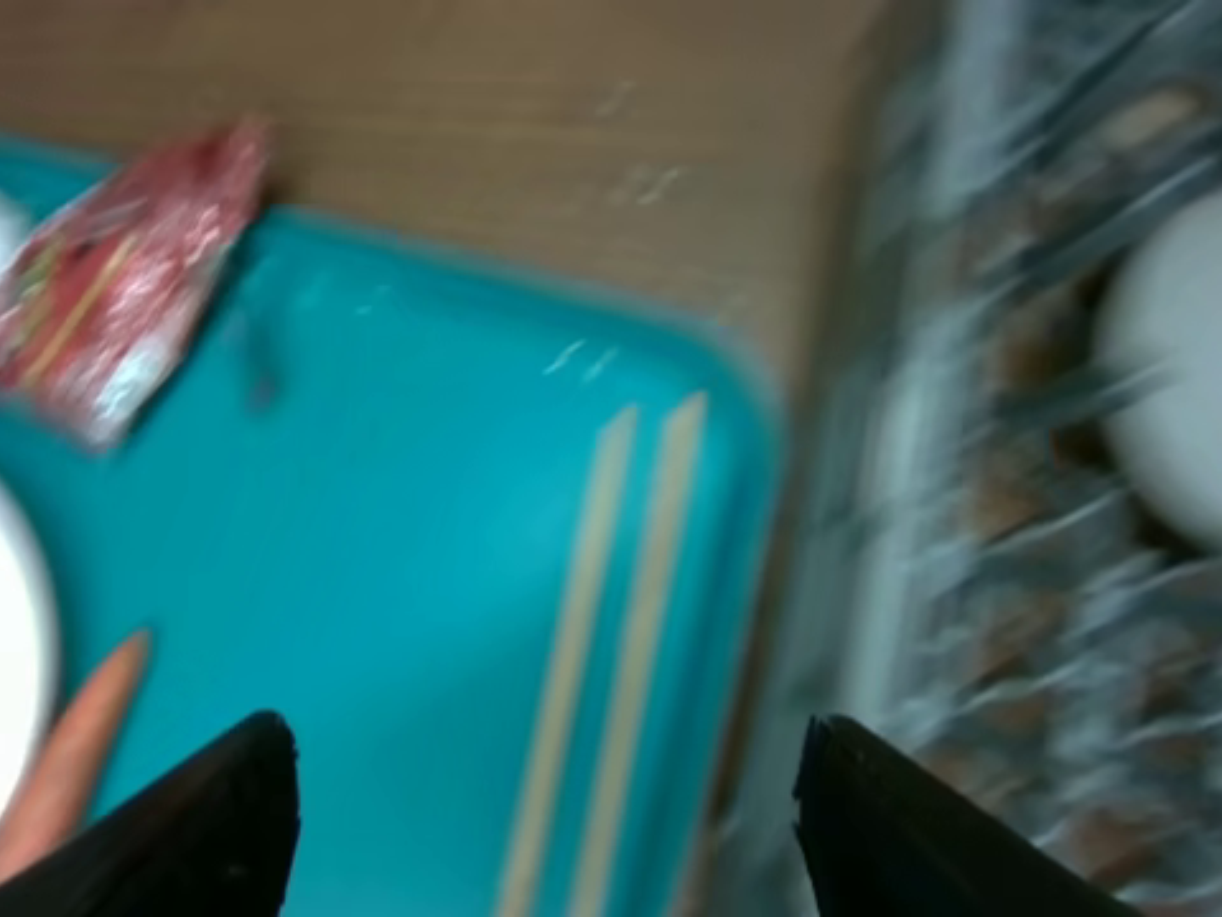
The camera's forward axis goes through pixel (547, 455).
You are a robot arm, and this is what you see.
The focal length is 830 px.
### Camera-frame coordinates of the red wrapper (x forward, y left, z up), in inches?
(11.7, 6.8, 1.6)

